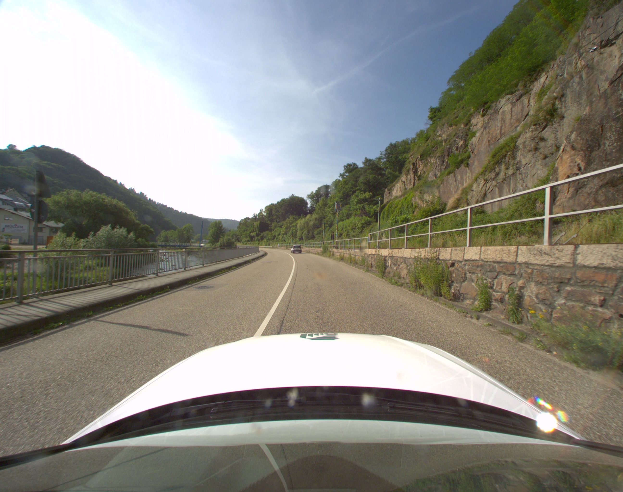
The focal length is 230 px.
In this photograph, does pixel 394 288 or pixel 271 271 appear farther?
pixel 271 271

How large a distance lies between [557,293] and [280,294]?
247 inches

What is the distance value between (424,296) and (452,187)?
98.2 feet

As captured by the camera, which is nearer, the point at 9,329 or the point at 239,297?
the point at 9,329

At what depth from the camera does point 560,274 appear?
356cm

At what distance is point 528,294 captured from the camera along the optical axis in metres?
4.08

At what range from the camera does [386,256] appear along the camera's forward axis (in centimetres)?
1178

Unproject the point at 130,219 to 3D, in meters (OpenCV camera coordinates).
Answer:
(-49.51, -6.63, 62.31)

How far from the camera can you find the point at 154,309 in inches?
233

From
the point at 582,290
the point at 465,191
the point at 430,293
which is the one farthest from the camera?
the point at 465,191

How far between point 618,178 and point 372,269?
39.2 feet

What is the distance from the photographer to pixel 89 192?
5652cm

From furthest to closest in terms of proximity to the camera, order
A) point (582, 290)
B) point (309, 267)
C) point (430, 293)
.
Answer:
point (309, 267) > point (430, 293) > point (582, 290)

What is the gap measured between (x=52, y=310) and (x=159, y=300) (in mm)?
2155

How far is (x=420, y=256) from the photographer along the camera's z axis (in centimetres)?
815

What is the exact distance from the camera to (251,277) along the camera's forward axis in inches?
466

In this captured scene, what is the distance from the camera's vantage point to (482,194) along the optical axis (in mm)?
19538

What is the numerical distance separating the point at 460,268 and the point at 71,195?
77.6 metres

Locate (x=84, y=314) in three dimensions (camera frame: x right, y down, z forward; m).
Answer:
(-5.24, 1.56, 5.28)

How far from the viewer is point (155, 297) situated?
7264 millimetres

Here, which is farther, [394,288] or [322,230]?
[322,230]

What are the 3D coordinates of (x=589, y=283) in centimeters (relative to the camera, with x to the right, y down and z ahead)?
(375, 53, 319)

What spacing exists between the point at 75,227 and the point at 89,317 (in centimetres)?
7212
